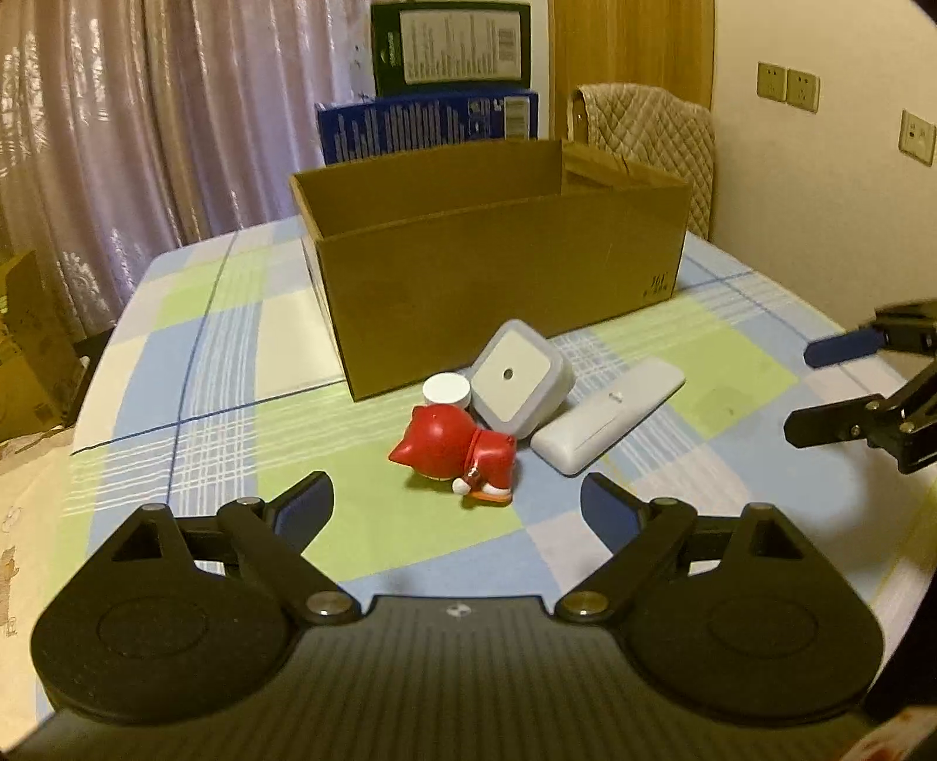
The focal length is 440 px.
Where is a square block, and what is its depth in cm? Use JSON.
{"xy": [519, 381], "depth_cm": 27.1}
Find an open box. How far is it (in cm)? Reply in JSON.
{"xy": [498, 274], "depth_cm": 30.5}
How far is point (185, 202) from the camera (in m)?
1.144
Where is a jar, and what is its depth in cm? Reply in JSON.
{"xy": [447, 390], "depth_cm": 28.0}
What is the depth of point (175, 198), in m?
1.145
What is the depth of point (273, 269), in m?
0.509
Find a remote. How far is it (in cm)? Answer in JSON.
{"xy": [609, 422], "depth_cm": 27.0}
